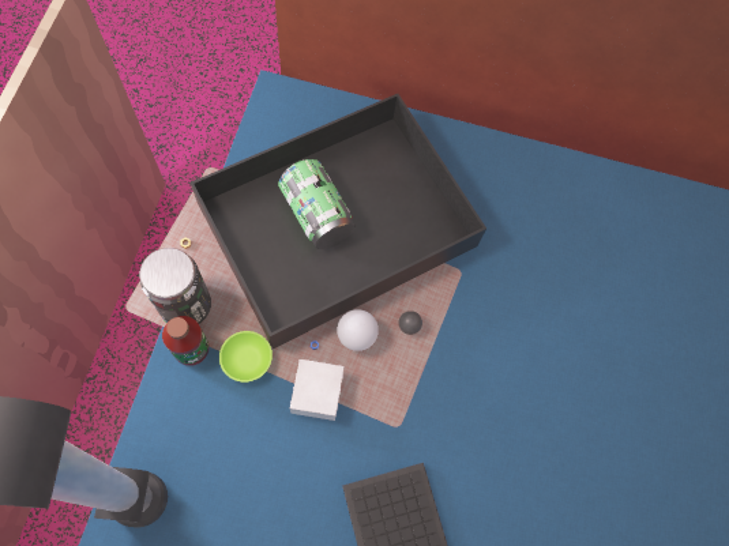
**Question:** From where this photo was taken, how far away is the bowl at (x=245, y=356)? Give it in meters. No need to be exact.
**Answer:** about 1.14 metres

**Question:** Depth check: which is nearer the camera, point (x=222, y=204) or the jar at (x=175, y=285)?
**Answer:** the jar at (x=175, y=285)

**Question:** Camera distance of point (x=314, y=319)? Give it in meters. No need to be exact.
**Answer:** about 1.12 metres

